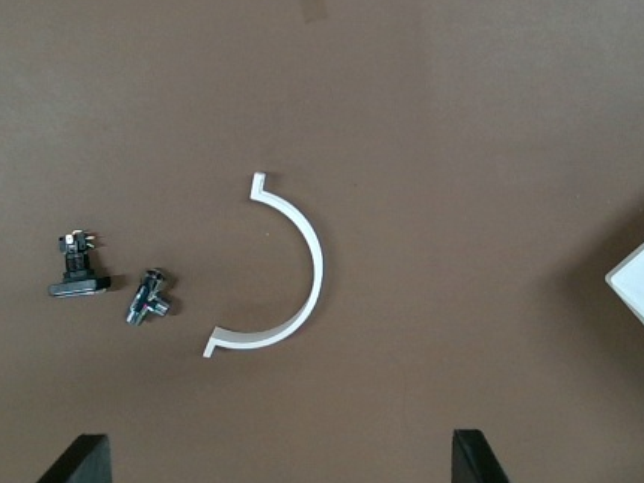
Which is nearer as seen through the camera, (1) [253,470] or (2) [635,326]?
(2) [635,326]

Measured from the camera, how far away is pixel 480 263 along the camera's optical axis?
58.0cm

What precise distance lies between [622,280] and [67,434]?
1.926 feet

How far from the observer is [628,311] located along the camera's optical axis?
22.97 inches

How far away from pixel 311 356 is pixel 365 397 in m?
0.071

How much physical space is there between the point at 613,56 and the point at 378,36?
0.726ft

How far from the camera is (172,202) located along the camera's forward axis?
0.583 metres

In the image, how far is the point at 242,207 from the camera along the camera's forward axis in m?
0.581

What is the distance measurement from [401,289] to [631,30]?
327mm

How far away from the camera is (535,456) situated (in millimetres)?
616

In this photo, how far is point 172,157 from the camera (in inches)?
22.60

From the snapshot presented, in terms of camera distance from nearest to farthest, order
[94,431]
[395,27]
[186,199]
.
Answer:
[395,27], [186,199], [94,431]

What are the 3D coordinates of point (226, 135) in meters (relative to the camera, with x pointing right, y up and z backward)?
(-0.094, 0.105, -0.567)

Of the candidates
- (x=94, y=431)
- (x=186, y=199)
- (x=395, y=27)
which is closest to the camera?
(x=395, y=27)

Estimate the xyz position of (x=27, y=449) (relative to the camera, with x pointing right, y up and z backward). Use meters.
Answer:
(-0.326, -0.230, -0.642)

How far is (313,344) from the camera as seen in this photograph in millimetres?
604

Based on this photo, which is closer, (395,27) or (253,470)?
(395,27)

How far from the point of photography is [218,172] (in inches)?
22.64

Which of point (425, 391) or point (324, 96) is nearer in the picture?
point (324, 96)

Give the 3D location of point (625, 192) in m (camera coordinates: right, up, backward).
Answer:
(0.296, 0.048, -0.561)

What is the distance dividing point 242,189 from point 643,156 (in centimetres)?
39.1

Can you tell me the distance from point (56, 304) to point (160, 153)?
0.650 feet

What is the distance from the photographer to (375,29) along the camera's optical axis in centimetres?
54.2
